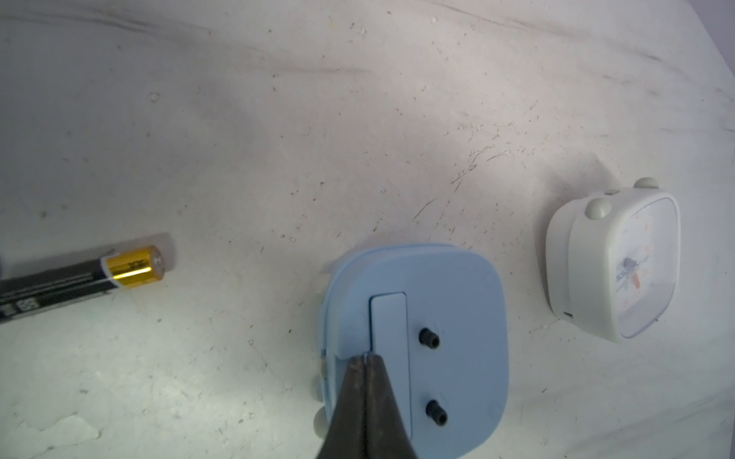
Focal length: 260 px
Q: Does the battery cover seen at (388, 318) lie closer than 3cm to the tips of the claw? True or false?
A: true
